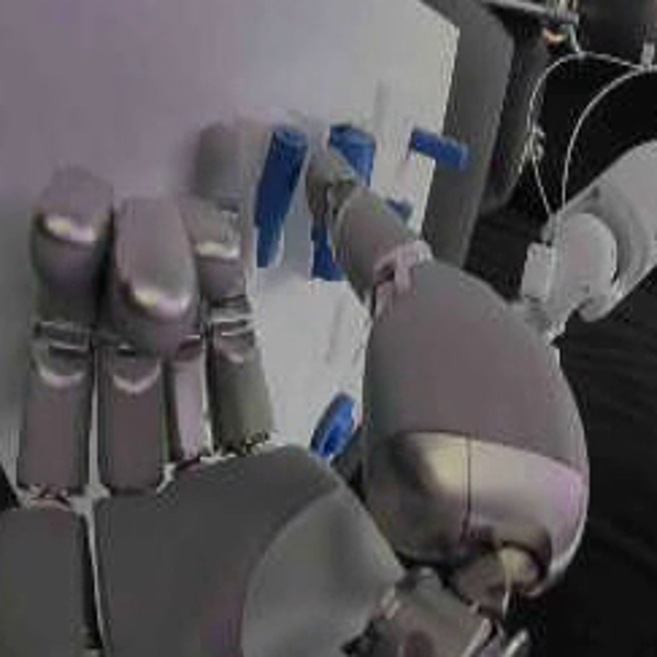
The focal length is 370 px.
The range from the camera to the point at (190, 50) is 3.9 inches.
The distance between the camera and the point at (347, 463) comes out to 20.4 inches.
Along the camera's viewing axis, the point at (228, 166) is 5.2 inches out.
The depth at the point at (323, 60) is 6.0 inches.
The photo places the point at (71, 39) at a depth of 2.6 inches.
